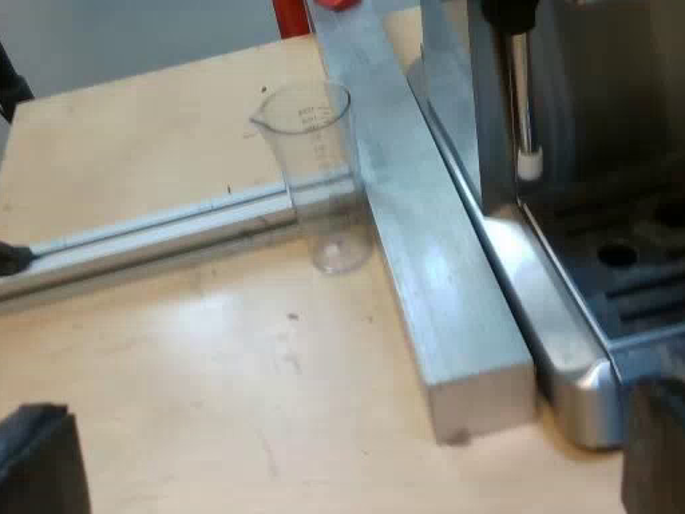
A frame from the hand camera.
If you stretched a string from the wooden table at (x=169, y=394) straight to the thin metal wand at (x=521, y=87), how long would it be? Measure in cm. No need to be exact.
26
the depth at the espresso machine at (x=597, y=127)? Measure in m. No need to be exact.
0.43
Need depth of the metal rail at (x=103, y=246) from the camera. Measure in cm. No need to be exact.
53
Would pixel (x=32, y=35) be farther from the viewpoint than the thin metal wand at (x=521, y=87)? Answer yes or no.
yes
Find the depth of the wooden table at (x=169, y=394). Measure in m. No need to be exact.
0.47
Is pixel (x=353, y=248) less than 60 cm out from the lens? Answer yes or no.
yes
